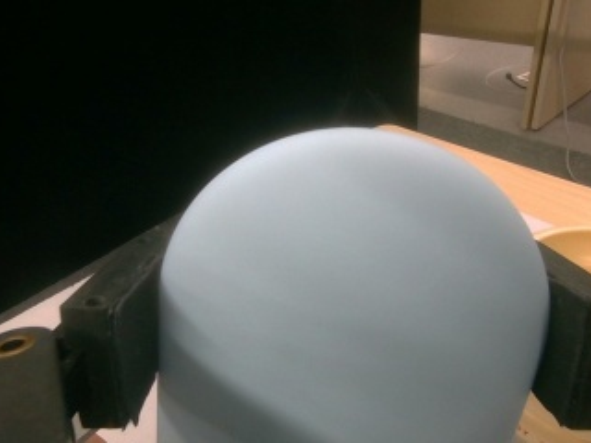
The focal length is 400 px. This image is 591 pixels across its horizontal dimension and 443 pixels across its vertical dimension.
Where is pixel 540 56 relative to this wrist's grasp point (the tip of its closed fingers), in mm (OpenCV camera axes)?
(891, -614, 1356)

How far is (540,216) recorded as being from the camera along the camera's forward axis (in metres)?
0.414

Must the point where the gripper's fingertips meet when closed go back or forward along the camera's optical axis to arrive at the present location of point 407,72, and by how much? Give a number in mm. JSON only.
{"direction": "forward", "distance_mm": 1217}

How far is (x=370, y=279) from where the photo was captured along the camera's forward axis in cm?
7.0

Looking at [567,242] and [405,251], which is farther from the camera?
[567,242]

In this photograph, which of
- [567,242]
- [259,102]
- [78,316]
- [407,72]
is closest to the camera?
[78,316]

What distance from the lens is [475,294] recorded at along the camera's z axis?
0.071m

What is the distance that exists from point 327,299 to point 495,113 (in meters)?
2.018

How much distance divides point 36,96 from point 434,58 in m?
2.338

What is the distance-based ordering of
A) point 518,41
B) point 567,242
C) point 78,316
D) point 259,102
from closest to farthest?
1. point 78,316
2. point 567,242
3. point 259,102
4. point 518,41

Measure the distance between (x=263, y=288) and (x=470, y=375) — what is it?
0.132ft

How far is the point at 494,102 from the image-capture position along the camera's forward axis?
6.186 feet

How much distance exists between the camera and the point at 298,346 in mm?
71

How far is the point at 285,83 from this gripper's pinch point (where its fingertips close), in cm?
97.2

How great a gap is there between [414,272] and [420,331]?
0.034 ft

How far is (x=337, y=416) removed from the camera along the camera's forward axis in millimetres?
71

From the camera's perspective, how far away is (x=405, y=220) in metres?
0.071

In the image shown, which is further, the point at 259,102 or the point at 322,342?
the point at 259,102

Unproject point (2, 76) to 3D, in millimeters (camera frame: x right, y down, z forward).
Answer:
(-376, -186, 509)

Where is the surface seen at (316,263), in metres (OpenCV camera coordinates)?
(0.004, 0.007, 0.070)

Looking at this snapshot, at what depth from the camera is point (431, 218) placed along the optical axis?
2.83 inches

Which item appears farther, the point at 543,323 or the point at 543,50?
the point at 543,50

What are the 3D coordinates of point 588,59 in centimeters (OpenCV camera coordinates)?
(119.5, -66.0, 163.3)

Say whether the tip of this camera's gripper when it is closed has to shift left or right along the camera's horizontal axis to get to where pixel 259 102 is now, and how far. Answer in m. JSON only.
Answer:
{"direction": "left", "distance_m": 0.093}

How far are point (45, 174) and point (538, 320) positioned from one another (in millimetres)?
662

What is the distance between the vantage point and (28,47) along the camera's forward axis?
525 mm
